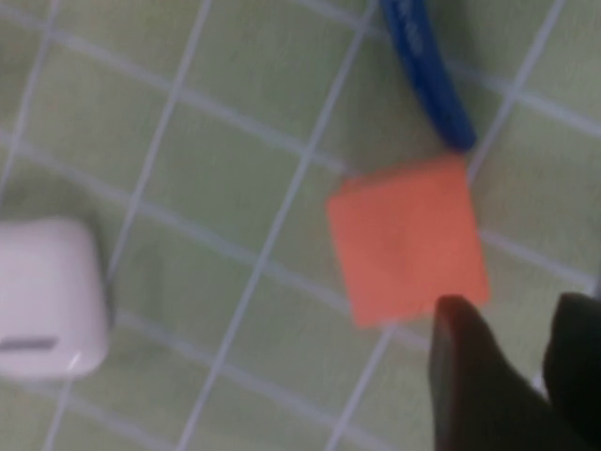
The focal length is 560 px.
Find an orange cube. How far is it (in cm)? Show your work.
Pixel: (404, 229)
Opposite edges: (338, 256), (477, 226)
Size in the image = √((477 − 338)² + (256 − 226)²) = 142 px
Real size ≈ 3.5 cm
Distance = focal length × real size ÷ size in the image = 560 × 3.5 ÷ 142 = 13.8 cm
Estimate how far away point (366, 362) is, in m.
0.191
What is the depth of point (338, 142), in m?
0.179
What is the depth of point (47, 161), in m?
0.196
